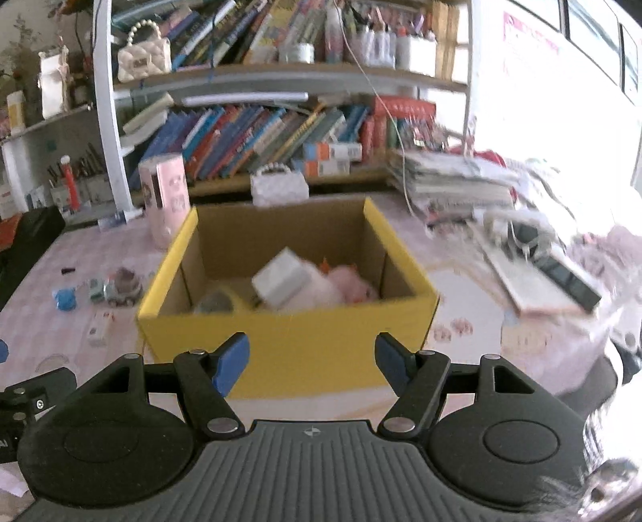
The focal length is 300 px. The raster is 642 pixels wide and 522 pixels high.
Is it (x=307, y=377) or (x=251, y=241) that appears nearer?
(x=307, y=377)

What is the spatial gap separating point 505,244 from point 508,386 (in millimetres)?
543

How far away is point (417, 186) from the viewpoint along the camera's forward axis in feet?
1.92

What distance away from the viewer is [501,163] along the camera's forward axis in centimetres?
75.9

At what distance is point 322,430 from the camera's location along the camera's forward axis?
5.3cm

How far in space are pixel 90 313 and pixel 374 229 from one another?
0.43 m

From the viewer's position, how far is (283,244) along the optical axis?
416 millimetres

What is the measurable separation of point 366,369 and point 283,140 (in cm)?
63.3

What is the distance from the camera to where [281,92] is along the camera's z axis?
0.65 meters

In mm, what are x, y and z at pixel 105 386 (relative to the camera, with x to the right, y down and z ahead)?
(-55, 32, 63)

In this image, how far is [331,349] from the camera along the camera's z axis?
0.24m

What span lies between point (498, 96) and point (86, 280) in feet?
5.07

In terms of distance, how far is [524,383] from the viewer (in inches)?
2.49

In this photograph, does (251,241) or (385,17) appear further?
(385,17)

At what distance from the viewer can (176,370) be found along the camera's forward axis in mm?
82

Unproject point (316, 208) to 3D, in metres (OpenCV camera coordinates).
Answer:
(0.009, -0.078, 0.392)

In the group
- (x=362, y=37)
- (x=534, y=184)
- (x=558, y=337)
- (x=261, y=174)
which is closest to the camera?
(x=558, y=337)

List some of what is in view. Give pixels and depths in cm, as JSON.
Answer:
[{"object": "grey toy car", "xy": [120, 287], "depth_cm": 36.5}, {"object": "pink plush toy", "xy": [349, 281], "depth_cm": 35.1}, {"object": "white cube-shaped box", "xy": [281, 279], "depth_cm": 28.5}, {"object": "yellow cardboard box", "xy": [289, 341], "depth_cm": 22.4}]
